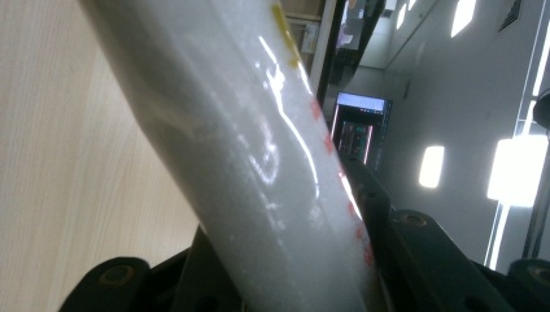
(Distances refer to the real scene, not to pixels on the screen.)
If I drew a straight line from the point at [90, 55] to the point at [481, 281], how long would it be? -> 27.4 centimetres
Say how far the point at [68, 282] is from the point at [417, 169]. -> 397.8 centimetres
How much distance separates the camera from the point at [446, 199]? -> 314.0 centimetres
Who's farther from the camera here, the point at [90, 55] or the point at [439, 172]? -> the point at [439, 172]
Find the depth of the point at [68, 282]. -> 24.5 centimetres
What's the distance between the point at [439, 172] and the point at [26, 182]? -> 375.0 centimetres
